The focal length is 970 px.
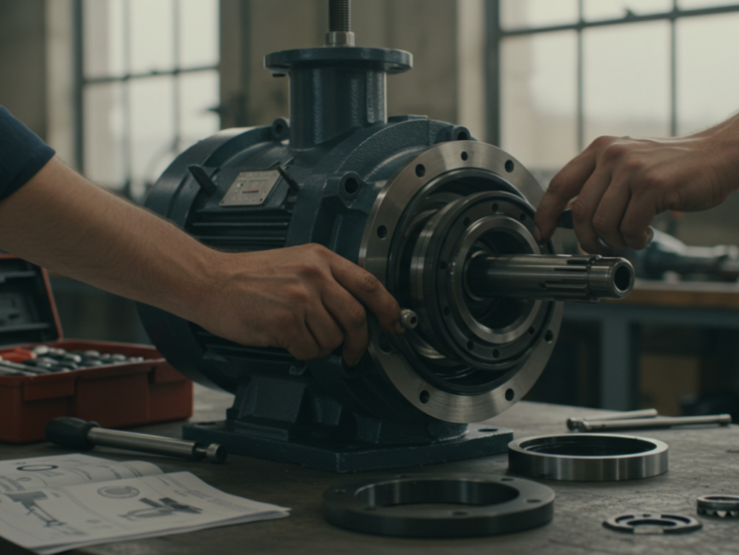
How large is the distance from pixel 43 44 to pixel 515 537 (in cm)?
660

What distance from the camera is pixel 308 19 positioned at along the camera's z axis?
503 cm

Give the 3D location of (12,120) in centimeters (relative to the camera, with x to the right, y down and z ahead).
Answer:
(-34, -15, 94)

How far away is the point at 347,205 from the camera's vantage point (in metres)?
1.06

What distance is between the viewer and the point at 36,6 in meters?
6.73

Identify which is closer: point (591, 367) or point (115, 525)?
point (115, 525)

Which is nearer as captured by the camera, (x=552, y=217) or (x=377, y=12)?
(x=552, y=217)

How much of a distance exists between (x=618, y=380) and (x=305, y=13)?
9.83 feet

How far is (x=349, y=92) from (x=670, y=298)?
1.80 m

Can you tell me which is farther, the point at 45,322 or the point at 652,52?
the point at 652,52

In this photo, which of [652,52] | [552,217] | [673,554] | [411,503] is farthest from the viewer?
[652,52]

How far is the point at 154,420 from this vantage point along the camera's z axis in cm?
139

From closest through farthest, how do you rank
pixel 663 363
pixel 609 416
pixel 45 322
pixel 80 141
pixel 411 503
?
pixel 411 503, pixel 609 416, pixel 45 322, pixel 663 363, pixel 80 141

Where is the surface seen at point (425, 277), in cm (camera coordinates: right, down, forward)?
(6, 0, 104)

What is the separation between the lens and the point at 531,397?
3530mm

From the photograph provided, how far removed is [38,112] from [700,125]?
469 cm

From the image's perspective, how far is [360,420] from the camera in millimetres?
1117

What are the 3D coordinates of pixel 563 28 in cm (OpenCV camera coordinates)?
(88, -112, 434)

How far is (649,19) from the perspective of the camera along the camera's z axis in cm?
404

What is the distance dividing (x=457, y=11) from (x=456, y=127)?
136 inches

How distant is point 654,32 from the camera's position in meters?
4.04

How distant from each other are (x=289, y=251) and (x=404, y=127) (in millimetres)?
228

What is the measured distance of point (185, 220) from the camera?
1.26 meters
